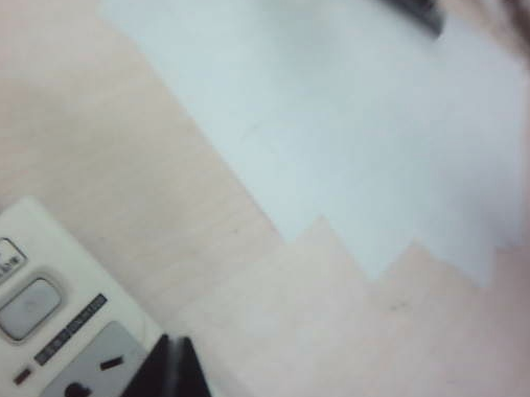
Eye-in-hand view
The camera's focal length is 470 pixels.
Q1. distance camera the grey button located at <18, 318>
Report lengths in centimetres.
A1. about 15.6 cm

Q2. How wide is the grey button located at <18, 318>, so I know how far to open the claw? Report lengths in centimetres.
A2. about 1.2 cm

